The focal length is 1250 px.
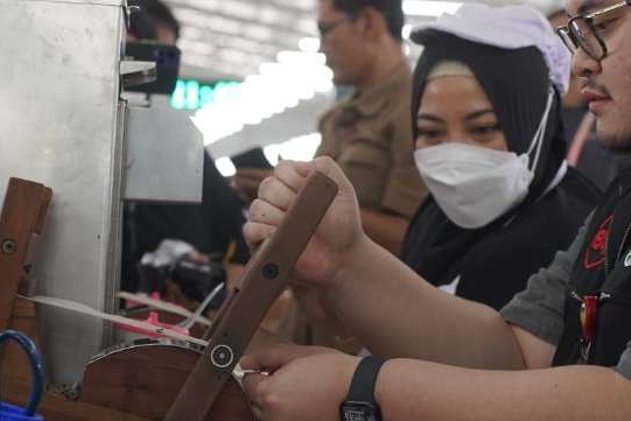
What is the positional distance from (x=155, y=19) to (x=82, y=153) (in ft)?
8.31

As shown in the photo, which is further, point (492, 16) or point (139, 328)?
point (492, 16)

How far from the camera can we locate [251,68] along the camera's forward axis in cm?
2919

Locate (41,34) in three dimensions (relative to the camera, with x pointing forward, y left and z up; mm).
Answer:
(1347, 296, 191)

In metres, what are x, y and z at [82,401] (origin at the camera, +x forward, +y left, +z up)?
(1.18, 0.22, -0.18)

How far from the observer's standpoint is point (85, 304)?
4.42ft

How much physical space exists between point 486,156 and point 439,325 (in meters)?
0.59

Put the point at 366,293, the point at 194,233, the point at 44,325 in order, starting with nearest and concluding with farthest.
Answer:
the point at 44,325 < the point at 366,293 < the point at 194,233

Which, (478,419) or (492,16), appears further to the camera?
(492,16)

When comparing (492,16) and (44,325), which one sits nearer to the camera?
(44,325)

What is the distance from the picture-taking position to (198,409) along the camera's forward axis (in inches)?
45.1

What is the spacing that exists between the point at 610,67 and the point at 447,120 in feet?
3.08

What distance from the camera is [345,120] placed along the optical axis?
3301 mm

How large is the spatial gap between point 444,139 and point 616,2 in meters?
0.98

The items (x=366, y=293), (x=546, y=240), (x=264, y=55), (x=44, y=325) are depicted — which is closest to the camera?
(x=44, y=325)

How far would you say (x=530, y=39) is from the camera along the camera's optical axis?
7.37 ft

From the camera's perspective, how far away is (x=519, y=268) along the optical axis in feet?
6.77

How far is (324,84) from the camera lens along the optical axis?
23656 mm

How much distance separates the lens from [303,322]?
9.26ft

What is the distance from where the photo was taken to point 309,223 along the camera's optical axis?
1.16 m

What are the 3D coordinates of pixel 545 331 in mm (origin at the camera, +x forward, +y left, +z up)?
(1673, -308, -162)

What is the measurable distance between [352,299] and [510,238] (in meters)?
0.61

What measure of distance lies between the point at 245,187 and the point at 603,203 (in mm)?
1918
